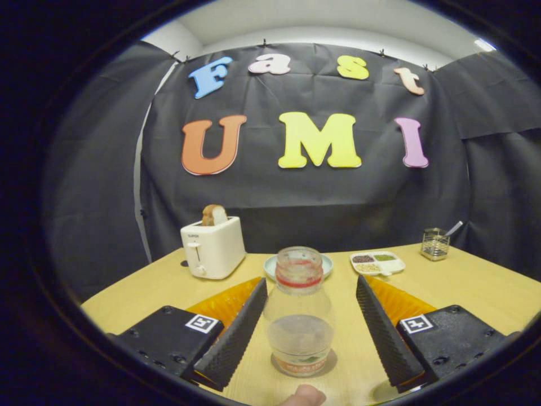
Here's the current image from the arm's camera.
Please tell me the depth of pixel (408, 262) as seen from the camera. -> 0.423 m
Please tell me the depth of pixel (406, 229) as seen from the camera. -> 0.650 m
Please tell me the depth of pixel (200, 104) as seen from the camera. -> 0.756 m
